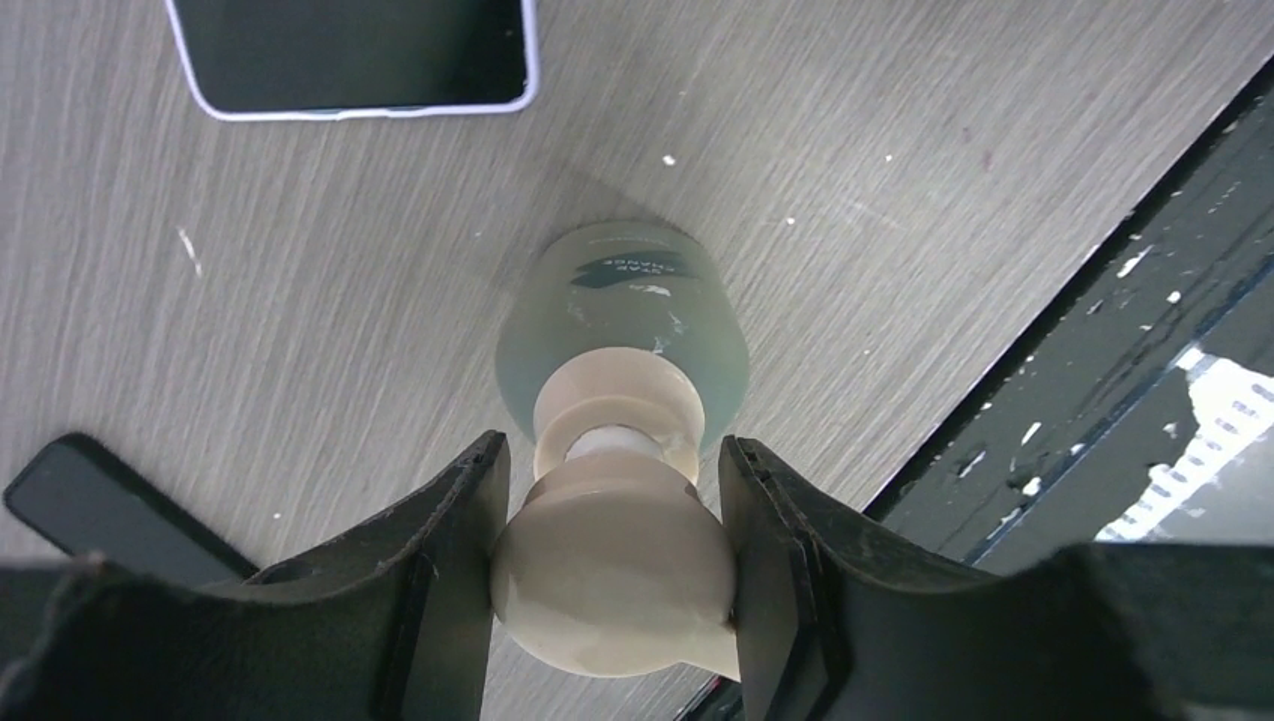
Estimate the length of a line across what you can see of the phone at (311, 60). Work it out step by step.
Actual span ≈ 15.3 cm
Edge pixels: (182, 60), (537, 60)
Span in the image = 537 − 182 = 355 px
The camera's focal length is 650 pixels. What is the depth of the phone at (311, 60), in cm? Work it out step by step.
Depth = focal length × actual span ÷ span in the image = 650 × 15.3 ÷ 355 = 28.0 cm
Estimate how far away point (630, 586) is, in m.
0.106
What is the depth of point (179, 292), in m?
0.329
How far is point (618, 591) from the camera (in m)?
0.106
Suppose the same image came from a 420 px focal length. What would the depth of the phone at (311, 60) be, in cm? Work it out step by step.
Depth = focal length × actual span ÷ span in the image = 420 × 15.3 ÷ 355 = 18.1 cm
